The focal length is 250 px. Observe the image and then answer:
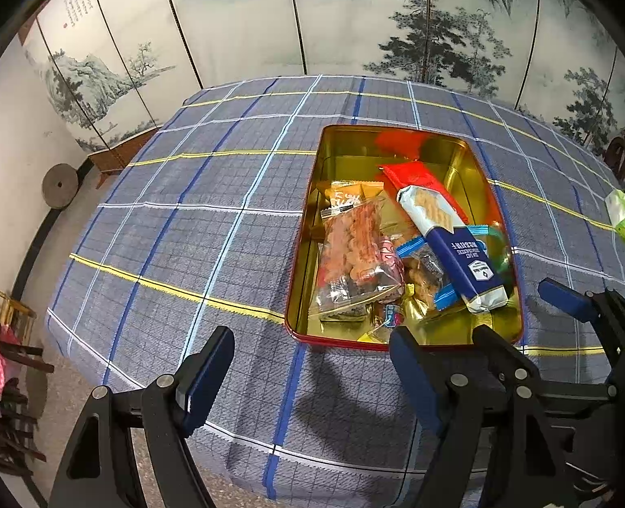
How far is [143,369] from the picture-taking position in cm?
18.7

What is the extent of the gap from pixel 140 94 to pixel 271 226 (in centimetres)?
146.6

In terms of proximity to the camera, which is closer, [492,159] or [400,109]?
[492,159]

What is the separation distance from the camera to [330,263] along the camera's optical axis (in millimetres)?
164

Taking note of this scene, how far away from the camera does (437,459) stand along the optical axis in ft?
0.132

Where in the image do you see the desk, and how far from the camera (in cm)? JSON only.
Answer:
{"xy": [183, 239], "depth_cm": 26.3}

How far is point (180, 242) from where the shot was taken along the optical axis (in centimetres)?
26.0

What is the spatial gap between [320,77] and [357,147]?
1.133 feet

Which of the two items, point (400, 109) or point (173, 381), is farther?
point (400, 109)

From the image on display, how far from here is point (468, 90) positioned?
722mm

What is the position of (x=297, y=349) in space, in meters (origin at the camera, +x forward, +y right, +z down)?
(0.190, -0.012, 0.076)

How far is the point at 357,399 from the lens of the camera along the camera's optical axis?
16.4 centimetres

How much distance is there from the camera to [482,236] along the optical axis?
0.198 meters

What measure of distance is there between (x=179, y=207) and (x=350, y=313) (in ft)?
0.849

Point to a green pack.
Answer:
(623, 217)

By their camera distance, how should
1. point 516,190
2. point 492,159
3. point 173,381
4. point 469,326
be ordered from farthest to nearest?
1. point 492,159
2. point 516,190
3. point 469,326
4. point 173,381

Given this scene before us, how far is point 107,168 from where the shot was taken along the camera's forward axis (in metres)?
1.472

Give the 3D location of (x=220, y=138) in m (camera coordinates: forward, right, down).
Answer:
(0.369, -0.154, -0.195)

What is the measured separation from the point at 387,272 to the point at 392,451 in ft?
0.451

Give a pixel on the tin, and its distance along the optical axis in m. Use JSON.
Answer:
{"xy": [308, 239], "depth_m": 0.197}
